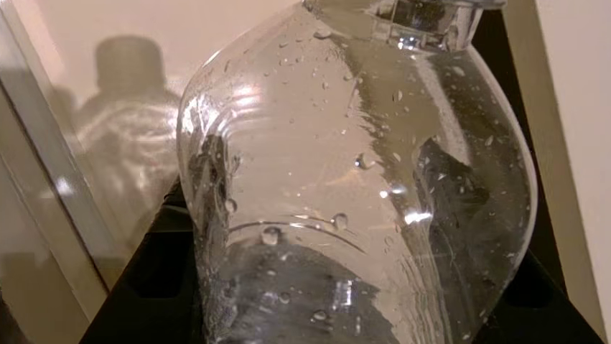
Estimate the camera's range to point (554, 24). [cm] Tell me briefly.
Maybe 19 cm.
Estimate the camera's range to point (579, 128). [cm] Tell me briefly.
Maybe 20 cm.
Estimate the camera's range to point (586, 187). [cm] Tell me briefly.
Maybe 21 cm.
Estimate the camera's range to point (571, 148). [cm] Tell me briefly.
Maybe 20 cm.
